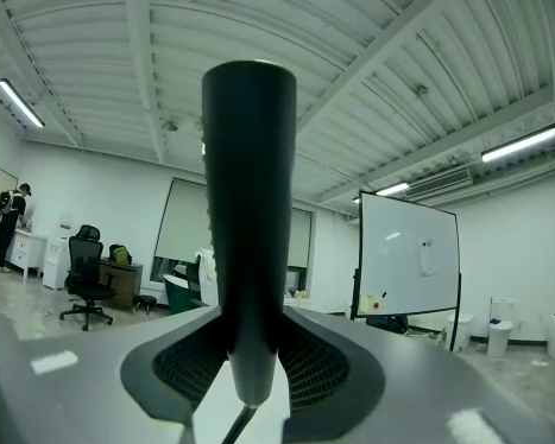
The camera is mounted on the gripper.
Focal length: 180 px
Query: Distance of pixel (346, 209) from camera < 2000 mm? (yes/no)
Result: no
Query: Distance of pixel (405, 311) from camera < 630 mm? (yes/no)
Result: no
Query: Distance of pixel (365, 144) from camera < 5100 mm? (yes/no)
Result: yes
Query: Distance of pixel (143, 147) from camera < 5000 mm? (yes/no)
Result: yes
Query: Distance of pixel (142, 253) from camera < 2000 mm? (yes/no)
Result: no
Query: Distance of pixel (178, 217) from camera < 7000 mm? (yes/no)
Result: yes
